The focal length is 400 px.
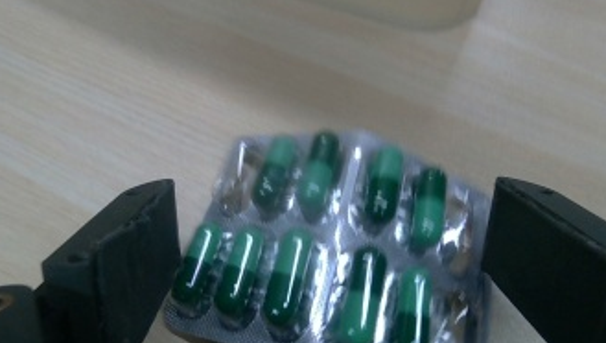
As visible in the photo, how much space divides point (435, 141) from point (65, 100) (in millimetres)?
124

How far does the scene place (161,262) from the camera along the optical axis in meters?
0.08

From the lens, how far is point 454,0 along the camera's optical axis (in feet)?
0.47

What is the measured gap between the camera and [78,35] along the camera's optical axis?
147 mm

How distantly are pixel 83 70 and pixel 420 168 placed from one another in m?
0.12

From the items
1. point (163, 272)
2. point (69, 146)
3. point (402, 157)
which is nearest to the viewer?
point (163, 272)

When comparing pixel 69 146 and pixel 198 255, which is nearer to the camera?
pixel 198 255

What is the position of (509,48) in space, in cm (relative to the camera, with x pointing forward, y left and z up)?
(15.0, -7.7, 4.6)

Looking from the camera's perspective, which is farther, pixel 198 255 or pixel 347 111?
pixel 347 111

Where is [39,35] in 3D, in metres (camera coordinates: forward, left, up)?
(0.147, 0.099, 0.051)

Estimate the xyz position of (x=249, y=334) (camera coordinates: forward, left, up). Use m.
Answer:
(0.096, 0.013, -0.039)

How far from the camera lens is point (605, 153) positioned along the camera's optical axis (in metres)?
0.13

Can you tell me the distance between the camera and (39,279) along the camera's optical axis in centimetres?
10.4

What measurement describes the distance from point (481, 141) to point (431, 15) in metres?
0.05

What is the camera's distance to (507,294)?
8.4cm

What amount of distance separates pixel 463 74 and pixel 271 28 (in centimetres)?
7.2

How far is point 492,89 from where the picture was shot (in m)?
0.14

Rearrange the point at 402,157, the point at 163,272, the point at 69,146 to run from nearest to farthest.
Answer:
the point at 163,272, the point at 402,157, the point at 69,146

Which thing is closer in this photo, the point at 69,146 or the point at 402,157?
the point at 402,157

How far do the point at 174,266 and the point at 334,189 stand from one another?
1.61 inches

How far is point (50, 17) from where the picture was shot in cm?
15.2

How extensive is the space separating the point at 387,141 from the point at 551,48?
79 millimetres

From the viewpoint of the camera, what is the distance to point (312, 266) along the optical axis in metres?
0.09
